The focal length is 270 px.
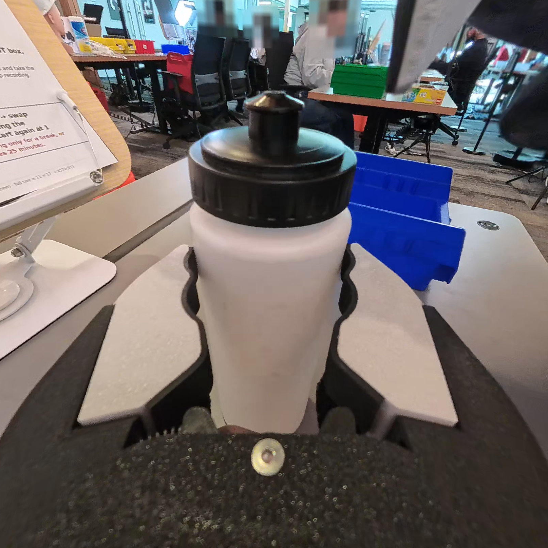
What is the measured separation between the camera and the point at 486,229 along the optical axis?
0.49 metres

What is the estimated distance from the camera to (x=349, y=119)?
1.97 meters

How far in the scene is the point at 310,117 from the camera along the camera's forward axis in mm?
1912

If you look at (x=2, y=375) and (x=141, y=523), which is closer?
(x=141, y=523)

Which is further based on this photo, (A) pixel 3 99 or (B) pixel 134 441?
(A) pixel 3 99

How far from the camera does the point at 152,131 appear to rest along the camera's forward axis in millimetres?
3275

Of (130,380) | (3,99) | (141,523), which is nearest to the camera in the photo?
(141,523)

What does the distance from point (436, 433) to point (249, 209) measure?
7.4 cm

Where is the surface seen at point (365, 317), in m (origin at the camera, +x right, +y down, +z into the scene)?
(0.028, 0.013, 0.085)

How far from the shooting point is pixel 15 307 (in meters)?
0.29

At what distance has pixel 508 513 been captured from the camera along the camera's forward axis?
47mm

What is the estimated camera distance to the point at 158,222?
17.97 inches

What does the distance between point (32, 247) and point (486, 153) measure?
436.4 centimetres

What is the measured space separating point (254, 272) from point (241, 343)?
44 millimetres

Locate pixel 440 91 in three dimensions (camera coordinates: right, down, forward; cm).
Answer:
(80.9, -89.6, 131.6)

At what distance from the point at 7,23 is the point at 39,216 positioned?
17.9cm

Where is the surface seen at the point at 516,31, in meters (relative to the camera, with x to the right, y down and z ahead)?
(0.113, -0.114, 0.125)

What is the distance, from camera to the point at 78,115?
0.893 ft

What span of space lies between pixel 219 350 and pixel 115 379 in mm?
79

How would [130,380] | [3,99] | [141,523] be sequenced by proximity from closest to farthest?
1. [141,523]
2. [130,380]
3. [3,99]

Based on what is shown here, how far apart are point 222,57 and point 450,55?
2.82 metres

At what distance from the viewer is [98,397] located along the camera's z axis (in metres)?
0.06

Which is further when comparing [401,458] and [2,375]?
[2,375]
